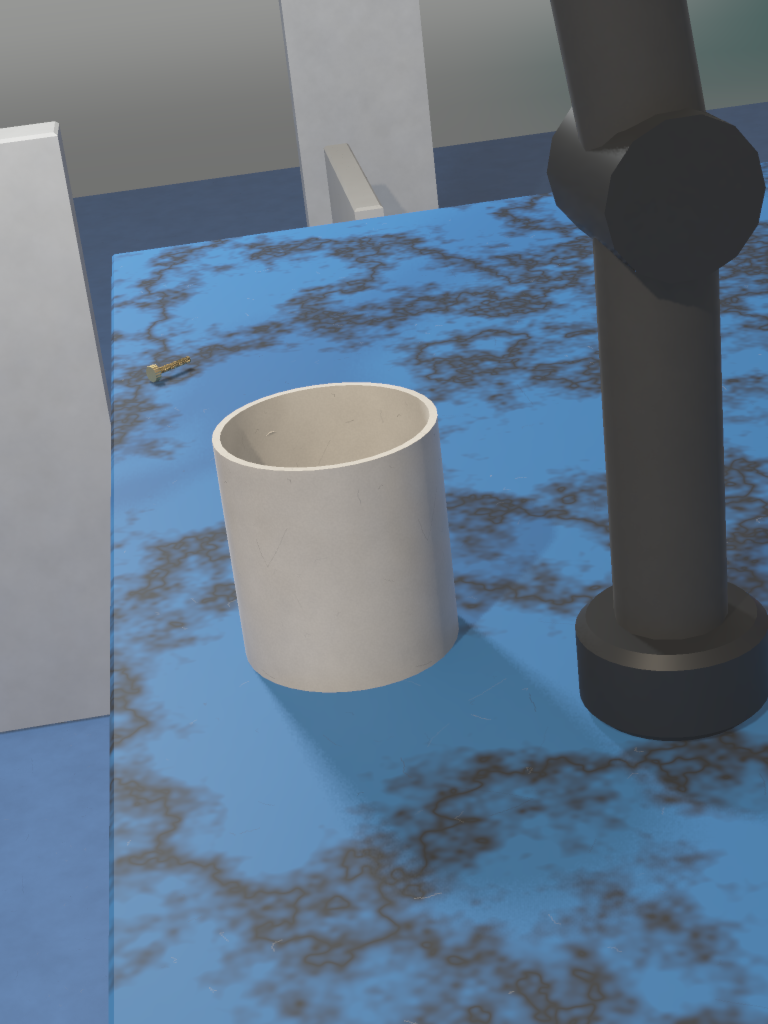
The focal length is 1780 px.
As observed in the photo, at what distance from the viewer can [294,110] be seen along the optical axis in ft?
10.276

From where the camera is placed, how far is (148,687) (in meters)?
0.700

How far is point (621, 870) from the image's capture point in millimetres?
563

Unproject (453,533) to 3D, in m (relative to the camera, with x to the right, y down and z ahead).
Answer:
(0.031, 0.010, 0.797)

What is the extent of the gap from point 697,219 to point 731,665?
159mm

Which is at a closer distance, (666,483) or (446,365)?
(666,483)

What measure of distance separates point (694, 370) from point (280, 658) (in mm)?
203

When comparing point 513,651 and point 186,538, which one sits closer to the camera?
point 513,651

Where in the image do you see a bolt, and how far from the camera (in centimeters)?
[157, 371], 101.3 centimeters

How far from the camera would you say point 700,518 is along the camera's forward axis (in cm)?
60.3

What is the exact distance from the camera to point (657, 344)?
1.887 feet

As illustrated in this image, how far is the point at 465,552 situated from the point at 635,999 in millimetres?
298

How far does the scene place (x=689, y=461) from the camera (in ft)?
1.946

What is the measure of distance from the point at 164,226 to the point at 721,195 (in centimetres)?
416.6

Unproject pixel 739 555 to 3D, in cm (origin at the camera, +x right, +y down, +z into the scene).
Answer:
(15.0, 1.8, 74.8)

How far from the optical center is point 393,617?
0.672 meters

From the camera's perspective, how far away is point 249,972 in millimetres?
537
